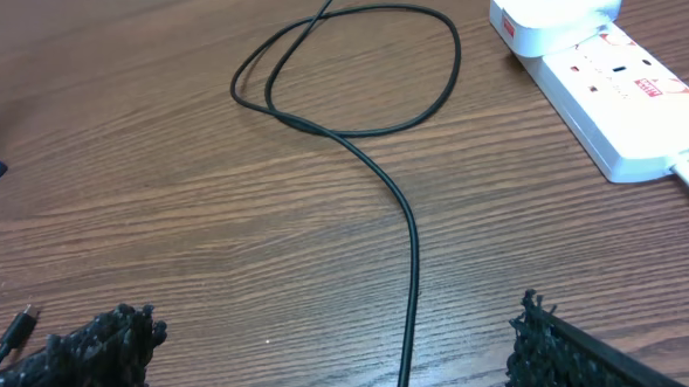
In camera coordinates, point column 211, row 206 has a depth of 11.3 inches.
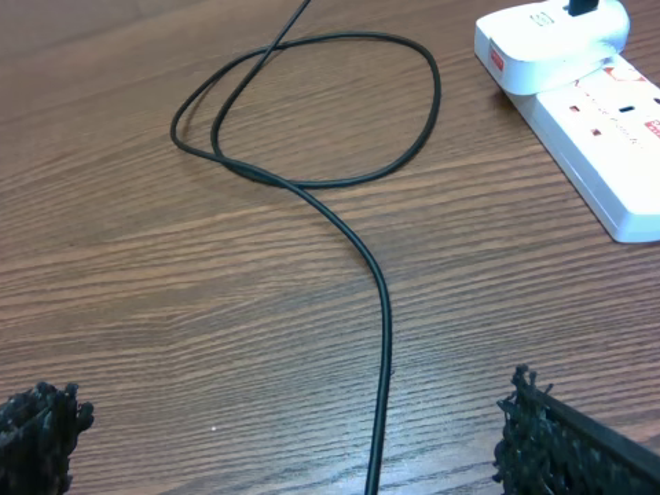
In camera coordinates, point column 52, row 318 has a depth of 10.7 inches.
